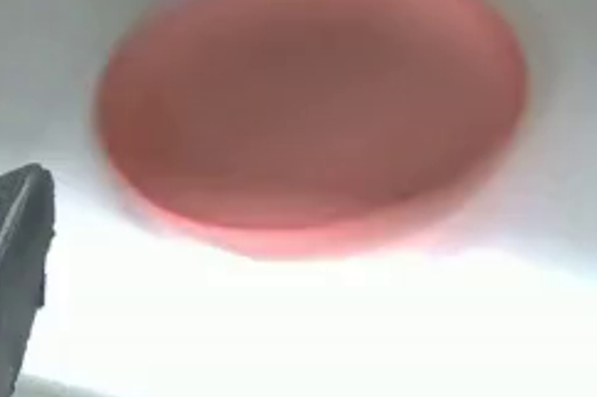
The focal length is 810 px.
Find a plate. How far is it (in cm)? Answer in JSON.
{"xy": [314, 94], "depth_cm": 37.2}
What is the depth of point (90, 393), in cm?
29.9
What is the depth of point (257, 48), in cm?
38.8
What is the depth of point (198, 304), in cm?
31.6
